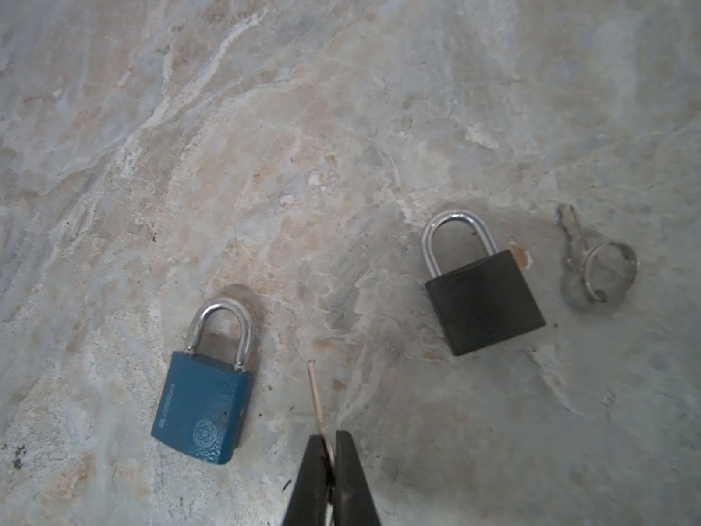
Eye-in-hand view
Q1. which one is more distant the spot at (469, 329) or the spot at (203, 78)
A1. spot at (203, 78)

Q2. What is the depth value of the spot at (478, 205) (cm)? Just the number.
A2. 13.1

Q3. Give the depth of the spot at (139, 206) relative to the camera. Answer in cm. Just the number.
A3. 15.7

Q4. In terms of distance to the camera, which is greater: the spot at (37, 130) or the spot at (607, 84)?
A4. spot at (37, 130)

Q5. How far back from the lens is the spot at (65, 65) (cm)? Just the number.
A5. 19.0

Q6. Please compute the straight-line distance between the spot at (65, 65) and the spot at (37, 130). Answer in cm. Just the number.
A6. 4.5

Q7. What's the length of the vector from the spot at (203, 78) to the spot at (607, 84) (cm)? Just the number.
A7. 19.3

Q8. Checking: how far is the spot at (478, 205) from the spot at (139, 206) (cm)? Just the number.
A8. 17.4

